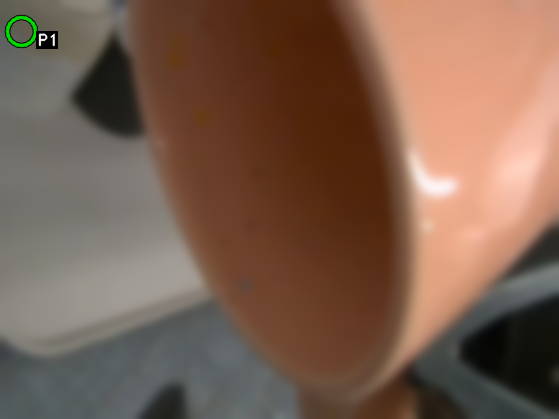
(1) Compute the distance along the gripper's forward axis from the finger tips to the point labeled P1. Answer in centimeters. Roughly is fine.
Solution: 20cm in the pointing direction.
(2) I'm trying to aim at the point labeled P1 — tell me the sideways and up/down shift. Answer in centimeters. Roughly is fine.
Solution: About 18cm left and 6cm up.
